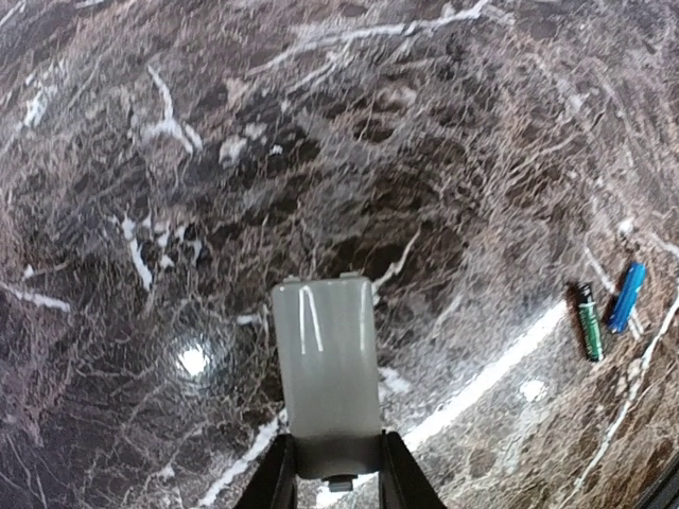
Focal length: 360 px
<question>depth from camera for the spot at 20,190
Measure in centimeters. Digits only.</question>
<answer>17</answer>
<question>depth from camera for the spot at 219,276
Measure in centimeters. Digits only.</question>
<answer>16</answer>
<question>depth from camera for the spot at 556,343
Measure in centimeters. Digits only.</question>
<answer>16</answer>
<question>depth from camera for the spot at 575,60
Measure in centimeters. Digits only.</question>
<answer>18</answer>
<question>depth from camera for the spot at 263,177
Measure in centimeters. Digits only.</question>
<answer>17</answer>
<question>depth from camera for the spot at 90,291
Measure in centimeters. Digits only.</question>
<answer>16</answer>
